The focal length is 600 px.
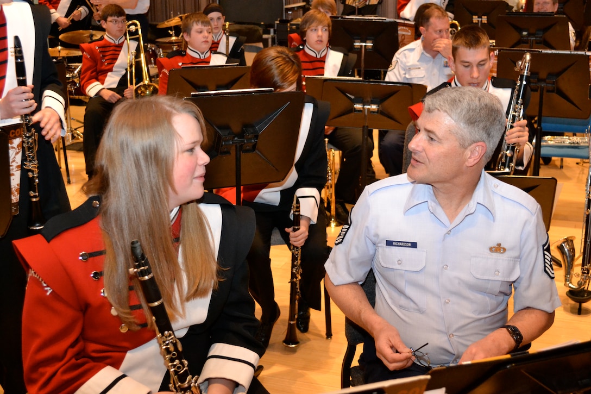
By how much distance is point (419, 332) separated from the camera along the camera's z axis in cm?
182

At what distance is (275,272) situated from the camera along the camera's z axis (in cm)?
377

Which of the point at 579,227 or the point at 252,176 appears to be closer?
the point at 252,176

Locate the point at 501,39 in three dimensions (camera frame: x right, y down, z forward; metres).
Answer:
(1.86, -1.42, 5.41)

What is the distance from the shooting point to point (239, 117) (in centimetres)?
239

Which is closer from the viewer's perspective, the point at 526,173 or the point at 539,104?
the point at 526,173

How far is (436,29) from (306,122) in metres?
2.46

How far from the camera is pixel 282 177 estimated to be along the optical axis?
8.55 ft

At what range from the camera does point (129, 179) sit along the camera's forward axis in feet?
4.86

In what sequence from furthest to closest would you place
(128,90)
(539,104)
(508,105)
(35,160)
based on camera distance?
(128,90)
(539,104)
(508,105)
(35,160)

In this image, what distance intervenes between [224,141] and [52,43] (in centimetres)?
670

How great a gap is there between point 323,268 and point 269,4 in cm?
645

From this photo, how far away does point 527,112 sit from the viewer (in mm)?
4273

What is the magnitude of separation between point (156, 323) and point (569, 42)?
504 centimetres

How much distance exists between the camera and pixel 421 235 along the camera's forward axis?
1.82 meters

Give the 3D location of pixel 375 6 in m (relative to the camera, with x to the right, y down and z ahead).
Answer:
(1.11, -2.64, 8.32)

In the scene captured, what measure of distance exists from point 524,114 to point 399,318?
82.3 inches

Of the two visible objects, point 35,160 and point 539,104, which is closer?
point 35,160

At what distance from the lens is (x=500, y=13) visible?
6402mm

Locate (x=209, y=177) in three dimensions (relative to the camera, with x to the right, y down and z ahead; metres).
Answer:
(-0.37, -0.08, 2.55)

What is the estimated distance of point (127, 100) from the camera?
5.23 ft

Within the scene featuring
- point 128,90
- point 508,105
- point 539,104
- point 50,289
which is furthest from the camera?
point 128,90

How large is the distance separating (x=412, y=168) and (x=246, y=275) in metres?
0.60
